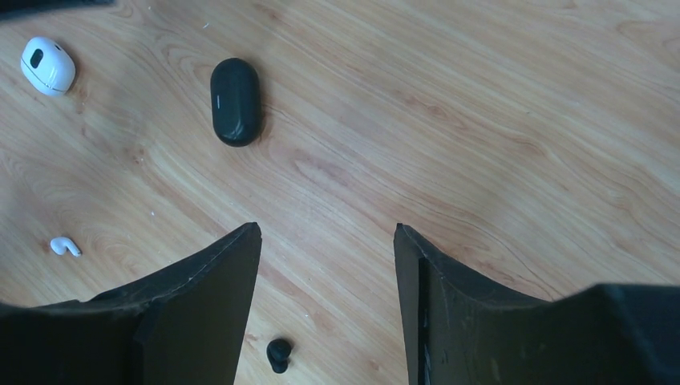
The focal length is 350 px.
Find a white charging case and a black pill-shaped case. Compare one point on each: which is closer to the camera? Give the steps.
White charging case: pixel (48, 67), depth ≈ 31.8 cm
Black pill-shaped case: pixel (234, 82), depth ≈ 25.4 cm
Compare the depths: 25.4 < 31.8
Closer to the camera: black pill-shaped case
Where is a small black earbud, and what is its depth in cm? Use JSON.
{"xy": [279, 348], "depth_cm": 27.7}
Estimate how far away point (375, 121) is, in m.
0.246
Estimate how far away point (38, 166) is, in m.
0.368
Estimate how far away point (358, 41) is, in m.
0.245
